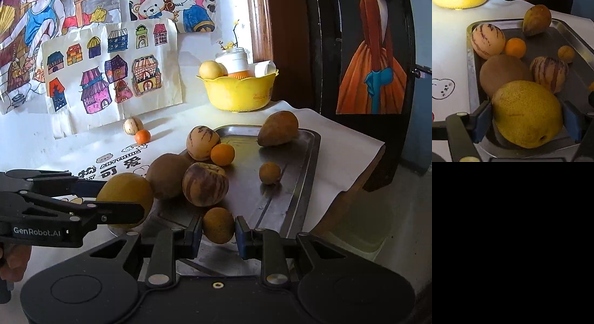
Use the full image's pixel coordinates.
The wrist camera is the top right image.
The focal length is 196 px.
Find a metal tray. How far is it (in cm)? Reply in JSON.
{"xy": [471, 64], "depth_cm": 26.3}
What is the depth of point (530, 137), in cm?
12.5
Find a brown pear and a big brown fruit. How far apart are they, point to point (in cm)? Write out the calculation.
Brown pear: at (536, 23), depth ≈ 36.0 cm
Big brown fruit: at (503, 70), depth ≈ 20.8 cm
Offset across the image ≈ 8.8 cm
Depth offset = 36.0 - 20.8 = 15.2 cm
Distance = sqrt(offset across the image^2 + depth offset^2) = sqrt(8.8^2 + 15.2^2) = 17.6 cm
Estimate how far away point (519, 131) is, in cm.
12.6
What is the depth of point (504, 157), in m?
0.153
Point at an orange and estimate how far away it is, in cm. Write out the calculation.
Position in the image: (515, 48)
Edges: (505, 44), (526, 50)
Size in the image = sqrt((526 - 505)^2 + (50 - 44)^2) = 22 px
Real size ≈ 3.3 cm
Depth = focal length * real size / size in the image = 196 * 3.3 / 22 = 29.4 cm
